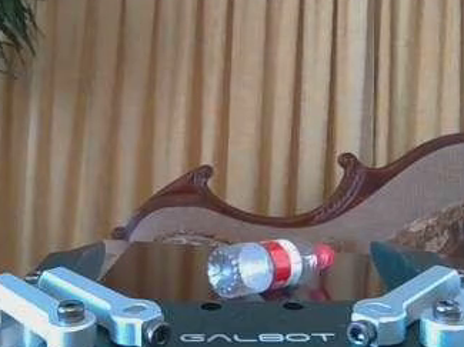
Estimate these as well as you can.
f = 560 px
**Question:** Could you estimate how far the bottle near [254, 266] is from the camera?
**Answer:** Estimated at 69.1 centimeters.

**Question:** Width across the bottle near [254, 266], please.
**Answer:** Around 5.9 centimeters across.

